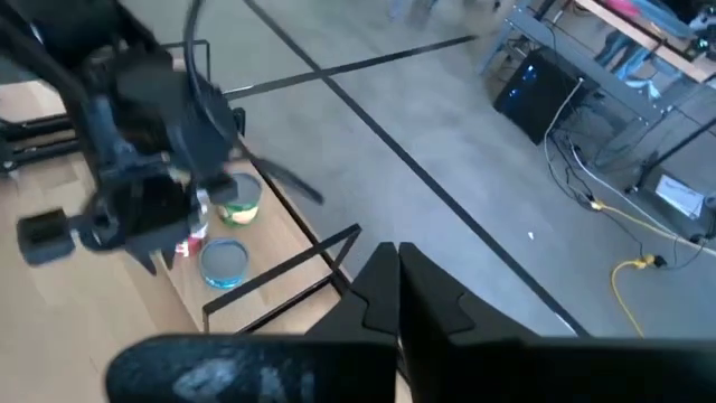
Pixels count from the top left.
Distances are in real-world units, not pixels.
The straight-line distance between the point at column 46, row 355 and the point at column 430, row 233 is 165.5 cm.
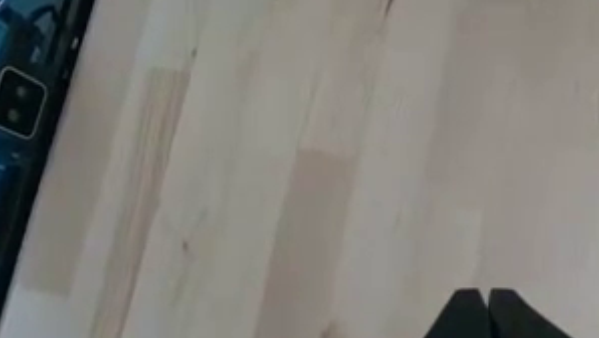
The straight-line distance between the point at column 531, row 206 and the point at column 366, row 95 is 14.4 cm.
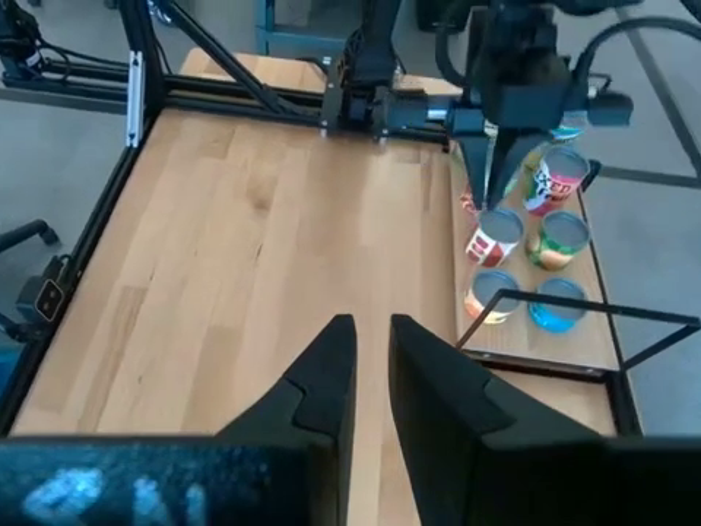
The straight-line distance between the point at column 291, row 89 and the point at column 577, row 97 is 63.4 cm.
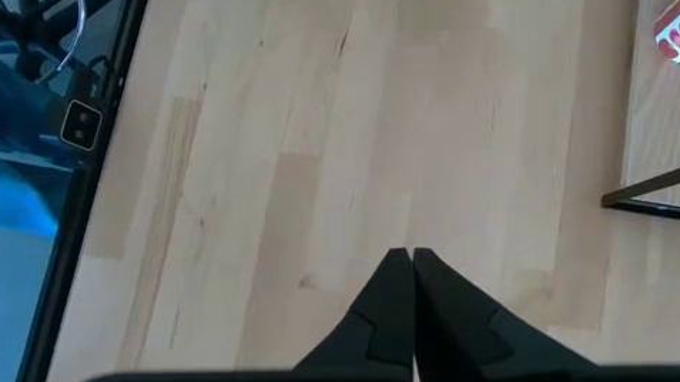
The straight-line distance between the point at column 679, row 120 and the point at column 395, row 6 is 29.3 cm.
